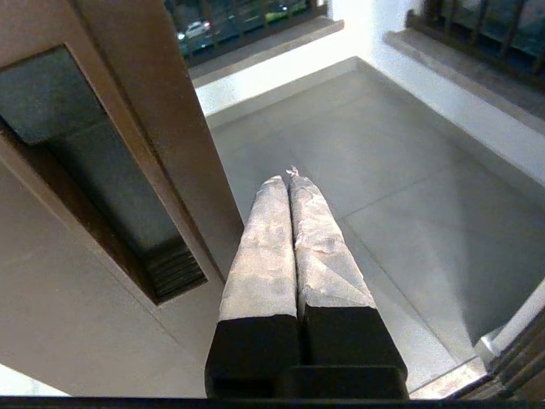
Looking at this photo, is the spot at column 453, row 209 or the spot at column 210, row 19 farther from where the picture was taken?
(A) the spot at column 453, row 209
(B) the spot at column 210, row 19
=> B
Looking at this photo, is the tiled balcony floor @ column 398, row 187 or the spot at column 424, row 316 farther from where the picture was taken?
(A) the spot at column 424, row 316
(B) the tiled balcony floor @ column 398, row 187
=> B
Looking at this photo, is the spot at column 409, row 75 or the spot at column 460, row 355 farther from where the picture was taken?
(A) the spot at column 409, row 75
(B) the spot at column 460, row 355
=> A
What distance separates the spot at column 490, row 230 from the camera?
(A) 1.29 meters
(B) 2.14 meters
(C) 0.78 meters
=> A
